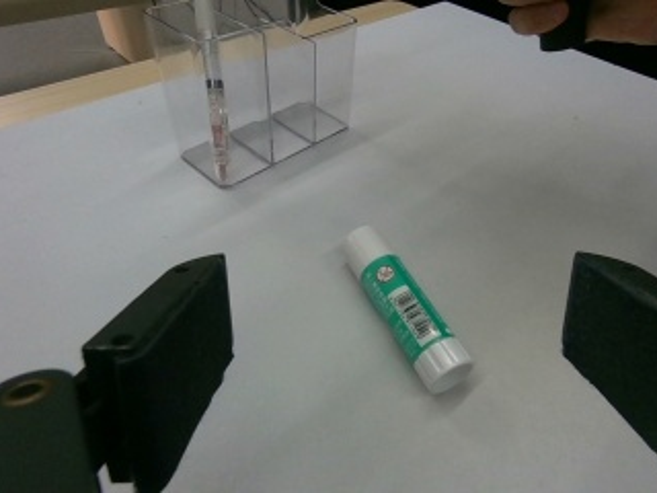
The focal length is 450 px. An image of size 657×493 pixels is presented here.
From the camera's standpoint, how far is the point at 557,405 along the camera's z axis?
0.204 m

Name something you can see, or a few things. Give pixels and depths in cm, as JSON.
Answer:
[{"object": "pen", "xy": [214, 101], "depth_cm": 26.4}, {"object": "glue stick", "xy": [405, 309], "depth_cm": 21.3}, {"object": "organizer", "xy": [267, 93], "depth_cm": 28.0}]

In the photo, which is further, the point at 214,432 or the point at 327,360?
the point at 327,360

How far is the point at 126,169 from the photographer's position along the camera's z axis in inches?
12.68

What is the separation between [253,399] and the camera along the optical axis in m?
0.205

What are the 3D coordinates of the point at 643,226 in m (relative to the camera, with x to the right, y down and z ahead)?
(0.223, -0.014, 0.296)

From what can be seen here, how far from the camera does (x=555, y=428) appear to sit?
0.197m

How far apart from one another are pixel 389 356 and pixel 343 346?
0.92 inches

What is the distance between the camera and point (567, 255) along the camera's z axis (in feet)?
0.899

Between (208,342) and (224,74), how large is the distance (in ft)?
0.694

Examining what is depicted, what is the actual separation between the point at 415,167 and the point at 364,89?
128 millimetres

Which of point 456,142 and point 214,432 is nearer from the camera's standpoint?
point 214,432

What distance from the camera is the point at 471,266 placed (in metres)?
0.266

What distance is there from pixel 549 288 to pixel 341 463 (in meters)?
0.157

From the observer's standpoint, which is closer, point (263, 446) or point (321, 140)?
point (263, 446)

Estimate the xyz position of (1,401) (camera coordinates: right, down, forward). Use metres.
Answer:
(-0.043, 0.020, 0.061)

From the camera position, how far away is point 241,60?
261 mm

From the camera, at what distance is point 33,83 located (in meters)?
1.803
